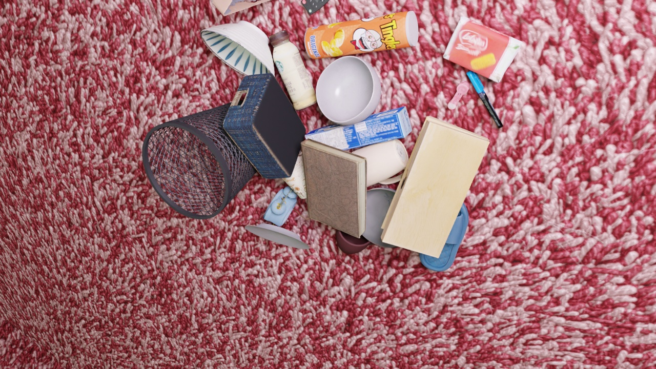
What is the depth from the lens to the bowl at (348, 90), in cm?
94.6
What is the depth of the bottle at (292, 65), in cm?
99.7
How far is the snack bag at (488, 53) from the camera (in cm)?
83.1
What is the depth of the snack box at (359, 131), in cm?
99.8
